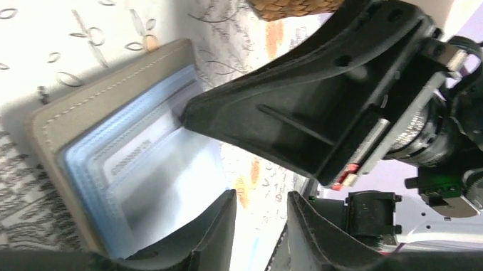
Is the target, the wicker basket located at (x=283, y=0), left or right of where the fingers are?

right

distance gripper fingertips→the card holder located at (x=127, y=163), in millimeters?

62 millimeters, roughly.

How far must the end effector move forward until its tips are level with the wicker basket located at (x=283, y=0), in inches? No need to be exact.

Something like 7 inches.

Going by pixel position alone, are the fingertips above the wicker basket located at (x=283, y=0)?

No.

